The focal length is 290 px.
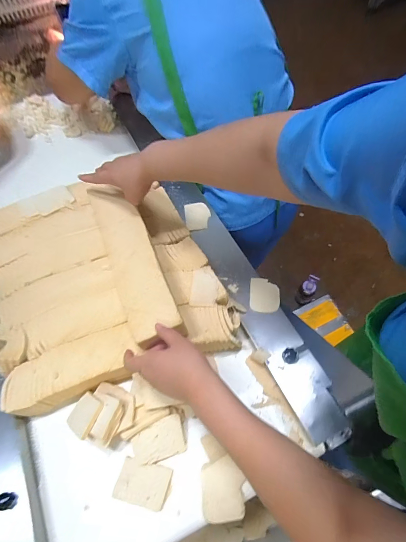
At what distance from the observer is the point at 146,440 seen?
421 mm

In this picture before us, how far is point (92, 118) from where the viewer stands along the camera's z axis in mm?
916

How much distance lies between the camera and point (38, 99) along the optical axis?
1.00 metres

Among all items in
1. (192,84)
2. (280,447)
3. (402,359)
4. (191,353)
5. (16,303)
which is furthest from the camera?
(192,84)

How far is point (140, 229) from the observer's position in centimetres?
54.6

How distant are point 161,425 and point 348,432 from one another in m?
0.29

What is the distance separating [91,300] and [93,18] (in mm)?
541

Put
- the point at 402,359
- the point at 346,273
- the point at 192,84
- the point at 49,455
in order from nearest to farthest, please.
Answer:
1. the point at 402,359
2. the point at 49,455
3. the point at 192,84
4. the point at 346,273

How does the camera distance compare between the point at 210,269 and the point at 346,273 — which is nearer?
the point at 210,269

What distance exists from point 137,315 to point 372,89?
38.3cm

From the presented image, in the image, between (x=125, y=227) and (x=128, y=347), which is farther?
(x=125, y=227)

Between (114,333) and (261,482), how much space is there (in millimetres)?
326

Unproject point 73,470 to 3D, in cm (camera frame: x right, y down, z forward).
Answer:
(-19.8, 31.1, 42.9)

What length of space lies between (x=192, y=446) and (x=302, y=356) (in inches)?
9.22

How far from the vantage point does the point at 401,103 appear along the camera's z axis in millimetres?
238

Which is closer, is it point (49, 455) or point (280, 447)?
point (280, 447)

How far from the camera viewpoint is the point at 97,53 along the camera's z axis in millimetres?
687

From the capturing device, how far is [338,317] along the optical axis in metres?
1.31

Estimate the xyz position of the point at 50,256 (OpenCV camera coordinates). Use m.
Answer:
(-0.293, -0.018, 0.615)

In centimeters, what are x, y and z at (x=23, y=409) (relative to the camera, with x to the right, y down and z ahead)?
(-26.9, 21.5, 44.4)

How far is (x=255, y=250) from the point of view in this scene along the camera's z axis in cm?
109.5

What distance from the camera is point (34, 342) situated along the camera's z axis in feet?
1.64

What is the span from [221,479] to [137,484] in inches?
4.98
